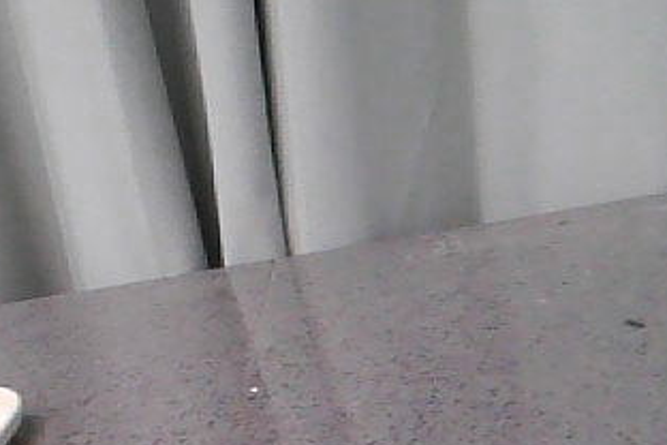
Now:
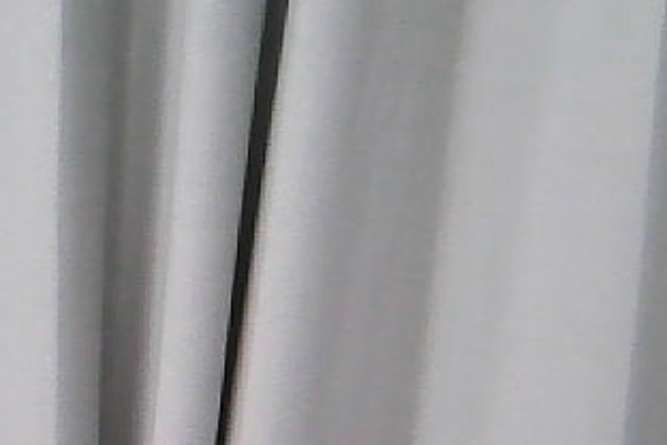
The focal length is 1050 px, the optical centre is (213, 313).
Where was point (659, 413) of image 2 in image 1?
out of view
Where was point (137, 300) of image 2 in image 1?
out of view
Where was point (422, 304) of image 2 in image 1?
out of view
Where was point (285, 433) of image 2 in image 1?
out of view
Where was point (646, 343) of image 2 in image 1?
out of view
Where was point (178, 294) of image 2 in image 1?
out of view
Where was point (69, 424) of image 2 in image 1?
out of view
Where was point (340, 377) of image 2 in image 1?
out of view
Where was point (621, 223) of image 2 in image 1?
out of view
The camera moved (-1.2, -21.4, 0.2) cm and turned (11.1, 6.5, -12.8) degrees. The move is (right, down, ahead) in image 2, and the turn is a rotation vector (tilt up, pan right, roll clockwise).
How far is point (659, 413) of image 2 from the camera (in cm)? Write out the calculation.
In image 1: out of view, so can't triangulate
Estimated depth ≈ 62.5 cm
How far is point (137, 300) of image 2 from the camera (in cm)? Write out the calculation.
In image 1: out of view, so can't triangulate
Estimated depth ≈ 63.0 cm
